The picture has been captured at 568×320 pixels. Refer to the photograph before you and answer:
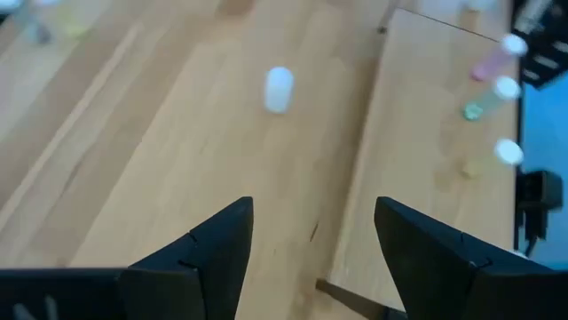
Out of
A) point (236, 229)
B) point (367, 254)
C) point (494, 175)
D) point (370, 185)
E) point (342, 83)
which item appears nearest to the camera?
point (236, 229)

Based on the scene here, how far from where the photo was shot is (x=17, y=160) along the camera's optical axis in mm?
327

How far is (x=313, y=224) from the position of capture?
0.349 metres

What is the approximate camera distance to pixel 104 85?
37.1 centimetres

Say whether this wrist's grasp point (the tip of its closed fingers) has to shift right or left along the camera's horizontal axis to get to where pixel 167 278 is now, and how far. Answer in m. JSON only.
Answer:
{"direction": "left", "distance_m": 0.029}

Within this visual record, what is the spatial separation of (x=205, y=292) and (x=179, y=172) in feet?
1.011

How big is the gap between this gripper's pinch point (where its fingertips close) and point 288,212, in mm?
244

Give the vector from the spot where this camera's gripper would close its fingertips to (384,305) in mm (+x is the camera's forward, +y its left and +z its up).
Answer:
(179, -89, -125)

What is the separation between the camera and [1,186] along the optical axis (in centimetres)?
31.6

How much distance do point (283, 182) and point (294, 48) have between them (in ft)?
0.685

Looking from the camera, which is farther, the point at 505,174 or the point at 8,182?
the point at 505,174

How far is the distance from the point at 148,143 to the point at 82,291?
353mm

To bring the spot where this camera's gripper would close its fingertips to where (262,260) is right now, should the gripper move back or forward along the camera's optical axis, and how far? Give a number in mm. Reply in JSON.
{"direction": "forward", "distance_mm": 218}

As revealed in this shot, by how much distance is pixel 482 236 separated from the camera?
324mm

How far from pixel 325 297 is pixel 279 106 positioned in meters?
0.237

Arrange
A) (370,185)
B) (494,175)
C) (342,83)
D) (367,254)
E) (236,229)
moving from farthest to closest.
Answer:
(342,83) > (494,175) > (370,185) > (367,254) > (236,229)

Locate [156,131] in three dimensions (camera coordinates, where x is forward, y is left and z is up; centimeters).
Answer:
(36.1, 16.4, 4.0)

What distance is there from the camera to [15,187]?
317mm

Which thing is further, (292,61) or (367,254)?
(292,61)

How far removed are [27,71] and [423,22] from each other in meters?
0.544

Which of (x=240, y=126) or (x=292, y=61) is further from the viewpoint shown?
(x=292, y=61)

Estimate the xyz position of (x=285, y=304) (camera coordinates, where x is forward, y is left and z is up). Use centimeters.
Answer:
(31.6, 0.1, -15.6)

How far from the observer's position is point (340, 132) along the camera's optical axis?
394 millimetres

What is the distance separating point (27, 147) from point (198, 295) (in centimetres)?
40.0

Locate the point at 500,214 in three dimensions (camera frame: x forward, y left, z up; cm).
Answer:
(33.5, -25.2, -6.1)

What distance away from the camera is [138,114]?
365mm

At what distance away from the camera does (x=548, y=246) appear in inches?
15.23
